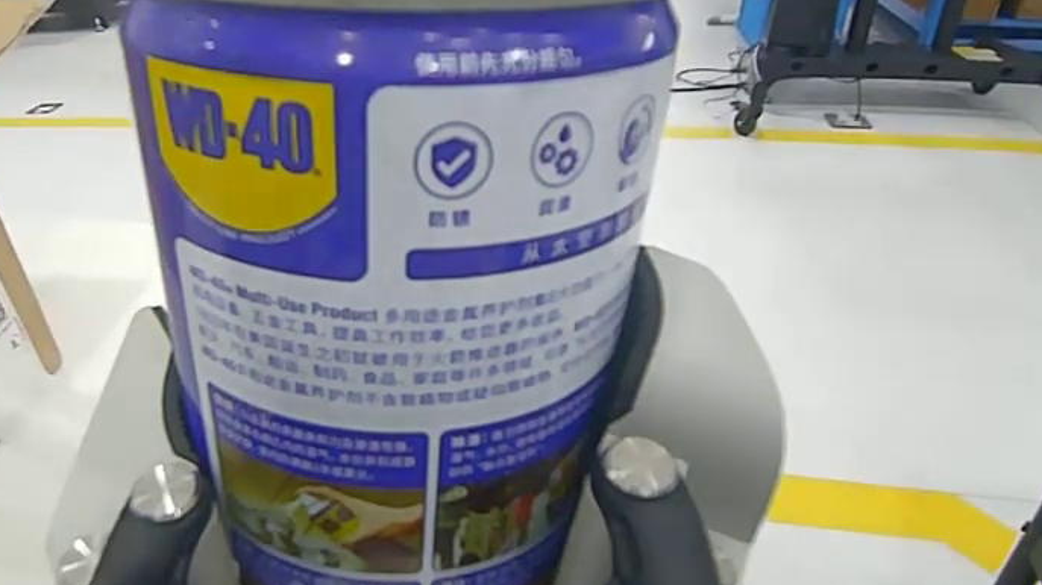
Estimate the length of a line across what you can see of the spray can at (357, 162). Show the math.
Real size ~ 5.5 cm
Edges: (143, 162), (655, 162)
Size in pixels = 655 - 143 = 512 px
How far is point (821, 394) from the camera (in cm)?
133.8
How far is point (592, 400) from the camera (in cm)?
9.1
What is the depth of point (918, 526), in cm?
109.2
